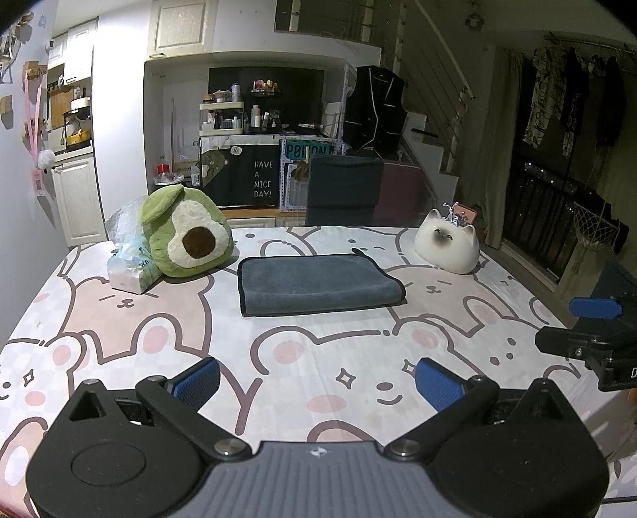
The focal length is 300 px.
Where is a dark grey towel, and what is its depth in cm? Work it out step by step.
Pixel: (299, 285)
Endpoints: (238, 288), (392, 277)
Size in pixels = √((392 − 238)² + (288 − 277)²) = 154 px
Real size ≈ 28.9 cm
Distance = focal length × real size ÷ size in pixels = 300 × 28.9 ÷ 154 = 56.3 cm
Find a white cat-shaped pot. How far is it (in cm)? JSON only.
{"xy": [450, 247], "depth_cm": 62.5}
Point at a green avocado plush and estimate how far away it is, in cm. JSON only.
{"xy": [189, 234], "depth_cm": 50.5}
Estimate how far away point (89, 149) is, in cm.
149.7
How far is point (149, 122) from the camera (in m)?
1.625
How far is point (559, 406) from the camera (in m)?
0.065
